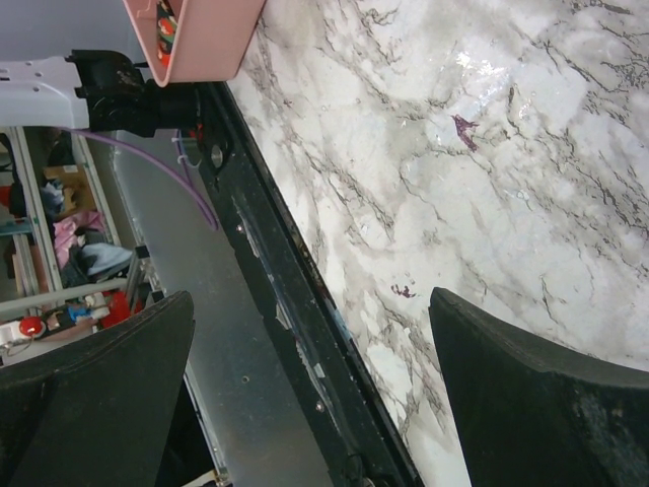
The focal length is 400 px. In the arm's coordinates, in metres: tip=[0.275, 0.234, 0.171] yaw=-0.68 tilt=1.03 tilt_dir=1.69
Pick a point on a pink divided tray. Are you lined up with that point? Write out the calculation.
Pink divided tray: at (215, 30)
Going straight down, the gripper lands at: (509, 237)
Gap right in the picture ~ -0.278 m
Gap up in the picture ~ 0.170 m
Picture right, in the arm's axes = (cos(yaw), sin(yaw)) = (cos(-0.68), sin(-0.68)) = (0.778, -0.629)
Picture up, in the arm's axes = (-sin(yaw), cos(yaw)) = (0.629, 0.778)
Move = gap right * picture right + gap up * picture up = -0.278 * (0.778, -0.629) + 0.170 * (0.629, 0.778) = (-0.109, 0.307) m
Target = tip + move = (0.275, 0.234) + (-0.109, 0.307) = (0.166, 0.541) m
Distance to move = sqrt((-0.109)**2 + 0.307**2) = 0.326 m
Lined up (within 0.02 m)? 0.326 >= 0.02, so no
